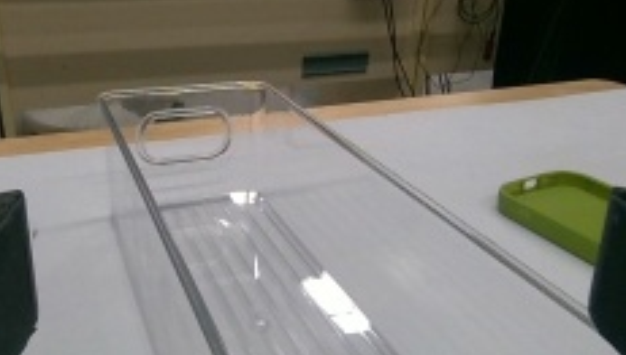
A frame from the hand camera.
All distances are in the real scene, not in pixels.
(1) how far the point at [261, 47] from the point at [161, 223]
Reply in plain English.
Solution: Looks like 1461 mm.
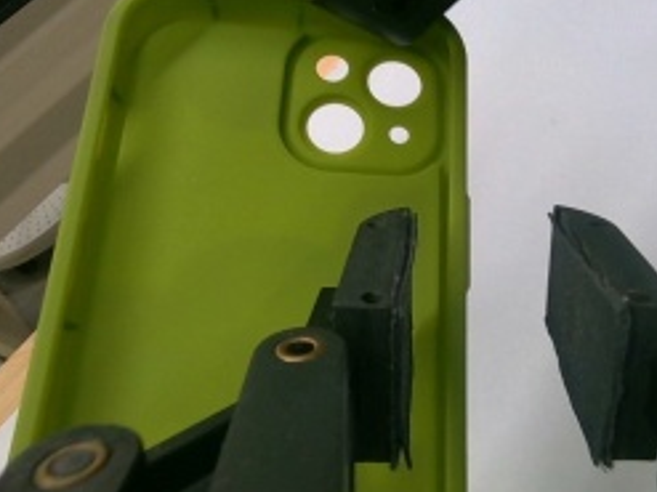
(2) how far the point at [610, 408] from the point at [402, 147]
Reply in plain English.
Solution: Looks like 73 mm.
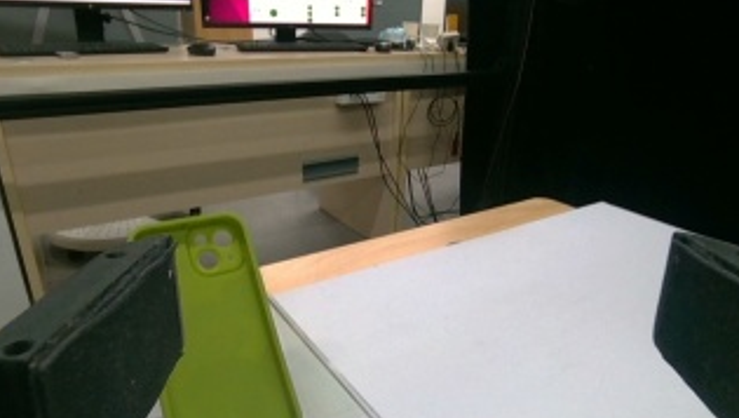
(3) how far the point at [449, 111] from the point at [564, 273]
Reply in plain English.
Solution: Looks like 1453 mm.
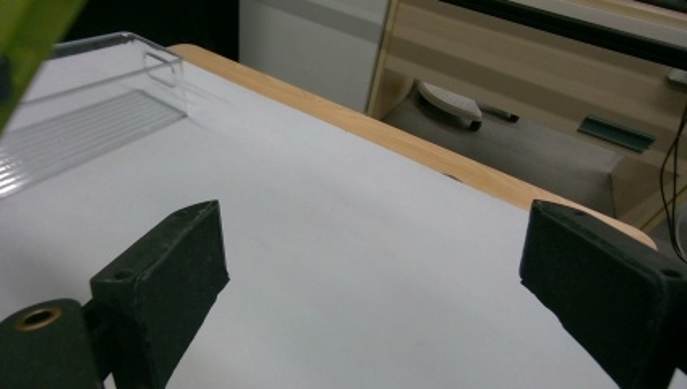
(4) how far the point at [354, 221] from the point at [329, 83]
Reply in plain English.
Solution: Looks like 1404 mm.
